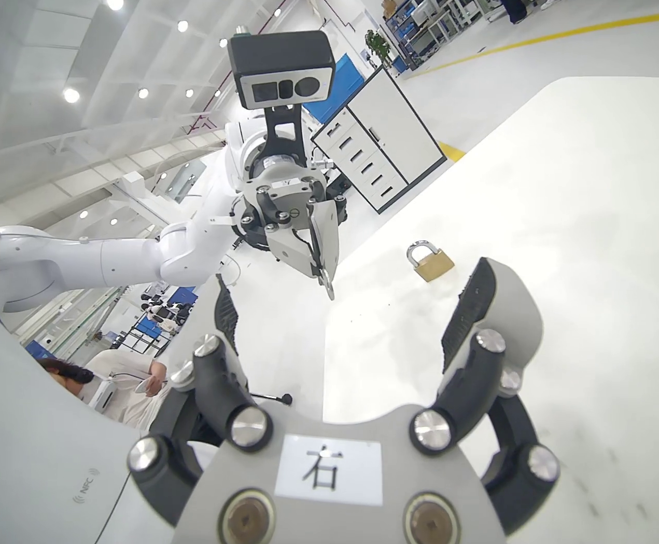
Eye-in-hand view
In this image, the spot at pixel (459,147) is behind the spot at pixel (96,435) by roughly 5.8 ft.
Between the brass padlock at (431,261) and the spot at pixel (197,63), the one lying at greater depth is the spot at pixel (197,63).
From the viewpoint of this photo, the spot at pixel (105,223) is 17.0 ft away.
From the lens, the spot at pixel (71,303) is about 13.4 ft away.
